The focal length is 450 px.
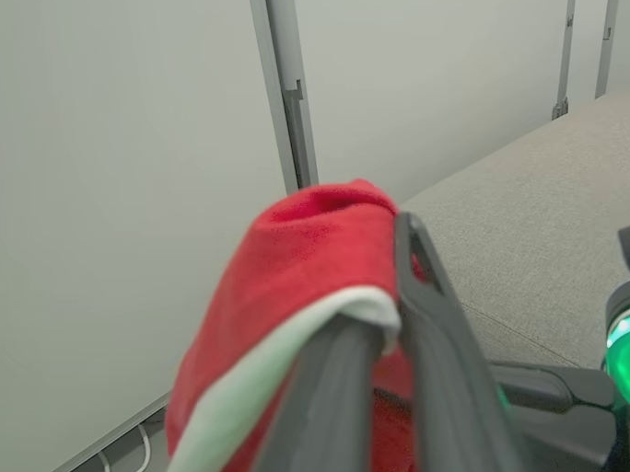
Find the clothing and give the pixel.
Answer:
(301, 264)

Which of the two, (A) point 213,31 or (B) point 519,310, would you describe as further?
(A) point 213,31

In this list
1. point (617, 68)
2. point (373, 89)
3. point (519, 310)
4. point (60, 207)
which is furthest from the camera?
point (617, 68)

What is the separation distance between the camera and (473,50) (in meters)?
1.01

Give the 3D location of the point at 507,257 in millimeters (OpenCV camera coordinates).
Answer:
(214, 25, 477)

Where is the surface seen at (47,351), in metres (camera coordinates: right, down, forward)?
(-0.339, 0.147, 0.656)

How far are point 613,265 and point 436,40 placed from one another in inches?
26.56

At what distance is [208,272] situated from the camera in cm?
76.9

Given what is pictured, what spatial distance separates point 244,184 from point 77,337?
30.7cm

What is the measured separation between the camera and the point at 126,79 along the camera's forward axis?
59.8 centimetres

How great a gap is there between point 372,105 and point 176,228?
429 millimetres

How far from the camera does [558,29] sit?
1.23 metres

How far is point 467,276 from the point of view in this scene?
48.1 cm

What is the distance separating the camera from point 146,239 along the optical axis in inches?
27.08

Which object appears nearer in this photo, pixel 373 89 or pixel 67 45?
pixel 67 45

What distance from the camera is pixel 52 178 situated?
1.932 feet

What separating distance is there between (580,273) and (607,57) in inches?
44.90

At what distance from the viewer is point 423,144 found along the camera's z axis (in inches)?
39.96
